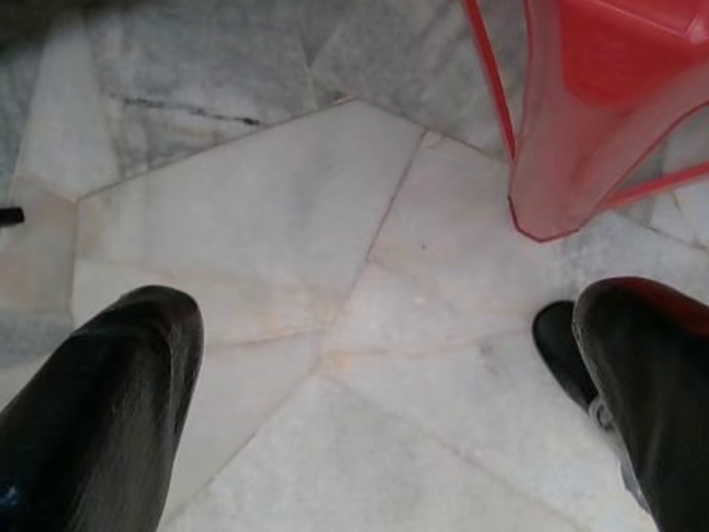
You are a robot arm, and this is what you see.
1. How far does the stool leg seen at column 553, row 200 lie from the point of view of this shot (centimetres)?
roughly 46.7 cm
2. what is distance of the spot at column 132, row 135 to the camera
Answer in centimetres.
roughly 79.4 cm
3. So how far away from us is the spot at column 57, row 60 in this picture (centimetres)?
roughly 82.7 cm
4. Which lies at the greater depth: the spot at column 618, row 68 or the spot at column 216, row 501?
the spot at column 216, row 501
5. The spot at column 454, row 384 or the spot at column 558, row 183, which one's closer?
the spot at column 558, row 183
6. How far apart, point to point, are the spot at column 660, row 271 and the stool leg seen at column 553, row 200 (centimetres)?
roughly 23.5 cm
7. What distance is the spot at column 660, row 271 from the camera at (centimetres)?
roughly 62.7 cm
